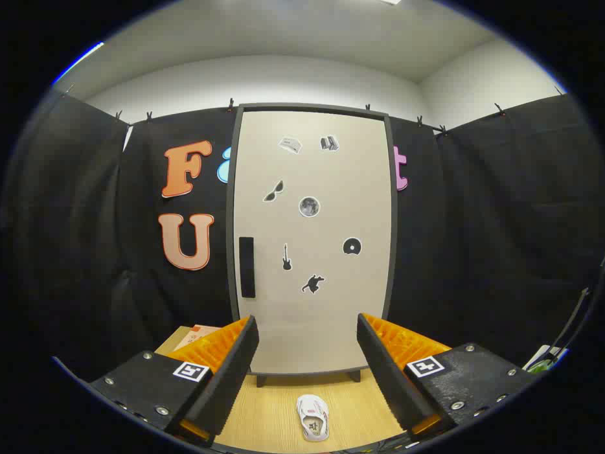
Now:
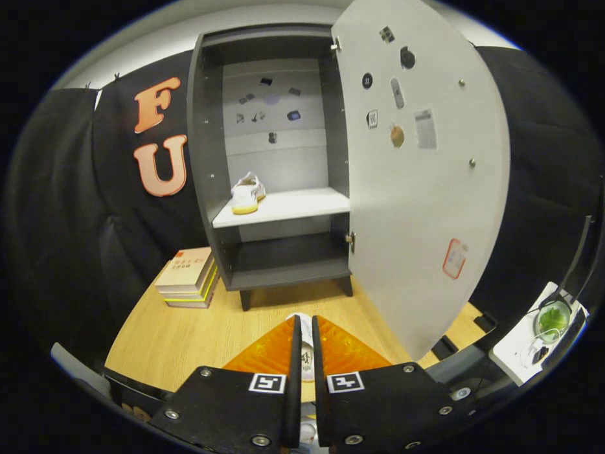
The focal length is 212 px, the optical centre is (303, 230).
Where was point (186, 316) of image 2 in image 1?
hidden
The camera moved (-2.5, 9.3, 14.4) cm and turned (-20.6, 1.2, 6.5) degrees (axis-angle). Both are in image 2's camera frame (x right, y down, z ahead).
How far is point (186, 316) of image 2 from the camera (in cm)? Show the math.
Match in image 1: hidden, so can't triangulate
Estimated depth ~ 52.3 cm
